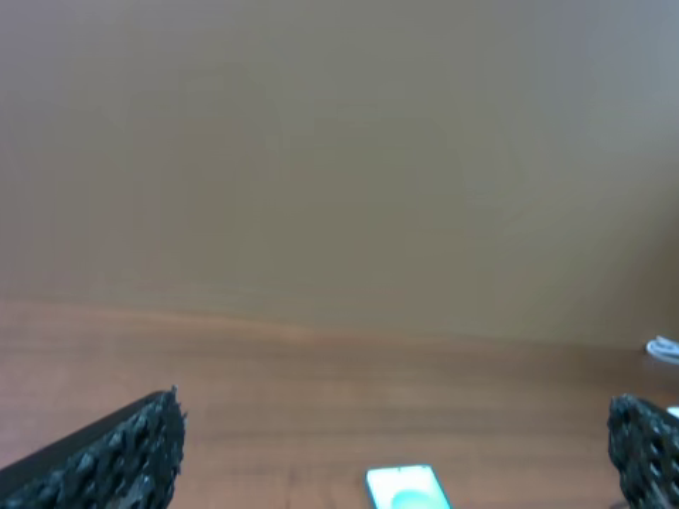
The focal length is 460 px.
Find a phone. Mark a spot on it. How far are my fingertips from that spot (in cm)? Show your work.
Where the fingertips would meet: pixel (400, 418), depth ≈ 9.5 cm
Phone: pixel (406, 488), depth ≈ 41.6 cm
Forward = object depth - fingertip depth = 41.6 - 9.5 = 32.1 cm
Right of the fingertips ≈ 0.2 cm
Down from the fingertips ≈ 17.8 cm
Distance = sqrt(forward^2 + right^2 + down^2) = sqrt(32.1^2 + 0.2^2 + 17.8^2) = 36.7 cm
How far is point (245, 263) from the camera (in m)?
0.62
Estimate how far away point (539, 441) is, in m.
0.55
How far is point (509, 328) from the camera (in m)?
0.80
